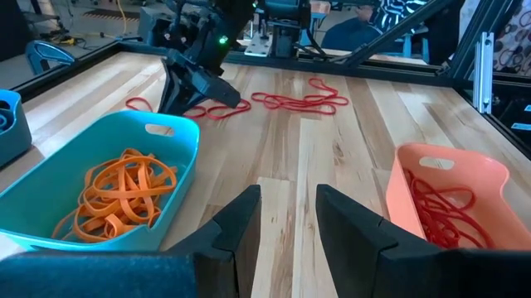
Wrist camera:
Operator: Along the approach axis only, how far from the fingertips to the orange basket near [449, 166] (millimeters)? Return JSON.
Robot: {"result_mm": 154}
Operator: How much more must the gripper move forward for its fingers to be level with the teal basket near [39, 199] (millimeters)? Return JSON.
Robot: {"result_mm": 84}
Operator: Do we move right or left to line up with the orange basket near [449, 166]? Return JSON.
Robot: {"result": "right"}
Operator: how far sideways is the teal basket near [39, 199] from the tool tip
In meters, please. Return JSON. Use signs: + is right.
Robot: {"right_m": -0.187}
